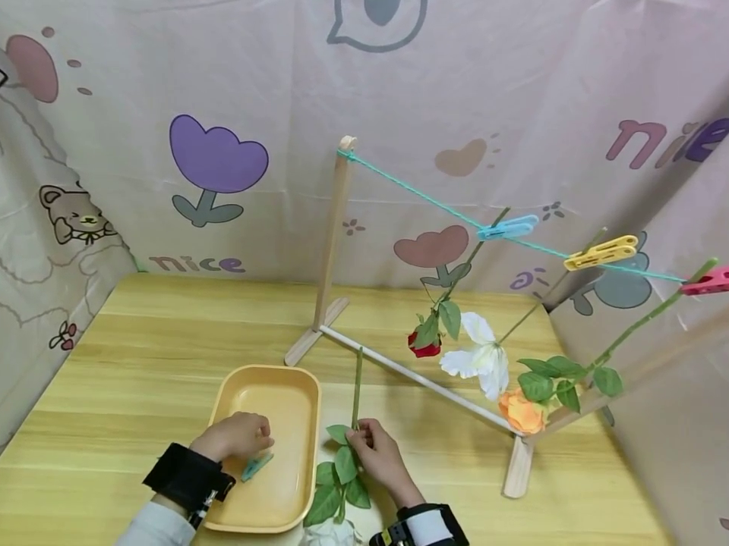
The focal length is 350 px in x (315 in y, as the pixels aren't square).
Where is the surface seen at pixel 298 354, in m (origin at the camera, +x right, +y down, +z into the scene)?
(-0.129, 0.176, 0.664)

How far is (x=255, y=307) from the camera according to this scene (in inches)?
29.68

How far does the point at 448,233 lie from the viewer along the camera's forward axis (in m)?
0.69

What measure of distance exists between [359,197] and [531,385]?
1.320 ft

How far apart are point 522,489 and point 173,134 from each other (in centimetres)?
78.6

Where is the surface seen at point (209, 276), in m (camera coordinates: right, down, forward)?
(-0.372, 0.009, 0.803)

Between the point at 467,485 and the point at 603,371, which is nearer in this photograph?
the point at 603,371

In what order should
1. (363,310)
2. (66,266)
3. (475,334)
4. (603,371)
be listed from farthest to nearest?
(363,310)
(66,266)
(475,334)
(603,371)

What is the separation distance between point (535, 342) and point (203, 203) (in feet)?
2.44

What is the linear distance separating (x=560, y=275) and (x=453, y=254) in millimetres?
263

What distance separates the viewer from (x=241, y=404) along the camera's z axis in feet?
1.88

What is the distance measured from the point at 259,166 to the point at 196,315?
0.39 m

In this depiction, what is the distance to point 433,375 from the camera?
662 millimetres

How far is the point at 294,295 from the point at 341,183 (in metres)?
0.45

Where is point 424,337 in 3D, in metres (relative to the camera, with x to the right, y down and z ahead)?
(0.085, 0.101, 0.502)

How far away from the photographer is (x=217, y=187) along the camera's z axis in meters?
0.55

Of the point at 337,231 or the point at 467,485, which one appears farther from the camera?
the point at 467,485

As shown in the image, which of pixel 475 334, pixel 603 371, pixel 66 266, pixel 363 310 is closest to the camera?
pixel 603 371

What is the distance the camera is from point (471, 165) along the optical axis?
0.57 metres

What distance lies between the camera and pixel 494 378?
0.48 meters

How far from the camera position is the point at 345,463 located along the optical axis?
0.51 metres

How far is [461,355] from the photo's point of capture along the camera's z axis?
1.608 ft

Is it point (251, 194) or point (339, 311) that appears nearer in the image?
point (251, 194)
